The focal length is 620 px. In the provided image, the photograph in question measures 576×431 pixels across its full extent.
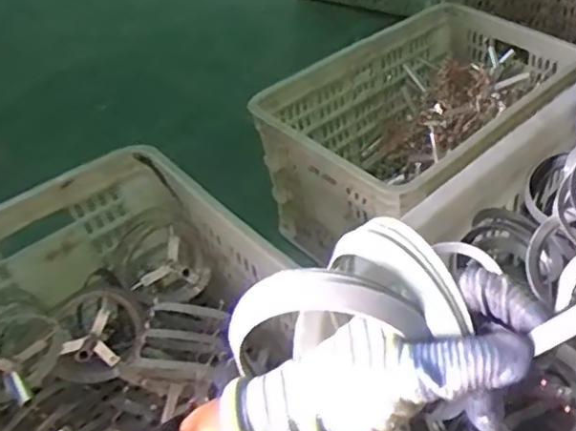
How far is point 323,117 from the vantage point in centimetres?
114.8

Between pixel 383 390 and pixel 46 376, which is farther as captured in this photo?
pixel 46 376

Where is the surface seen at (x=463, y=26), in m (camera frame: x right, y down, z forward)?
(0.361, -0.394, 1.213)

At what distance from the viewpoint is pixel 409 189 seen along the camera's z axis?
832 mm

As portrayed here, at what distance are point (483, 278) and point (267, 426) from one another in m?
0.12

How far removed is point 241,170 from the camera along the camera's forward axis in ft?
4.89

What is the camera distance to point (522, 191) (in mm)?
709

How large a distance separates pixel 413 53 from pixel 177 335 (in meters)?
0.69

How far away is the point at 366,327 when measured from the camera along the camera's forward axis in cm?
30.2

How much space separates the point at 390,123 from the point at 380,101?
5.2cm

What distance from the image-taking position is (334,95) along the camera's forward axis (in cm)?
113.1

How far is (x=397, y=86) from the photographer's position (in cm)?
122.1

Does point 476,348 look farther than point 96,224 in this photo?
No

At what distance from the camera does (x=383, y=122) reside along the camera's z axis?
4.100 feet

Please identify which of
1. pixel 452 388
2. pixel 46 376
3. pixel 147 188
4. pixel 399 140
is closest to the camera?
pixel 452 388

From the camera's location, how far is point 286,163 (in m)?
1.05

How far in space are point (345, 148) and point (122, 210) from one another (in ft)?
1.37

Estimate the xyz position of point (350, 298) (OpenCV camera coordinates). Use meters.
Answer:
(0.031, 0.040, 0.303)

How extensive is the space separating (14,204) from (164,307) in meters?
0.25

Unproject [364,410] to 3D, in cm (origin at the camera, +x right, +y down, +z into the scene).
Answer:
(3.6, 8.7, 28.8)

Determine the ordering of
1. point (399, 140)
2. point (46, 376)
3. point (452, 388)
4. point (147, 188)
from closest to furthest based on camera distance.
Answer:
point (452, 388), point (46, 376), point (147, 188), point (399, 140)

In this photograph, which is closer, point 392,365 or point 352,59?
point 392,365

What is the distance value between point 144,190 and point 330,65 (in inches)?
14.46
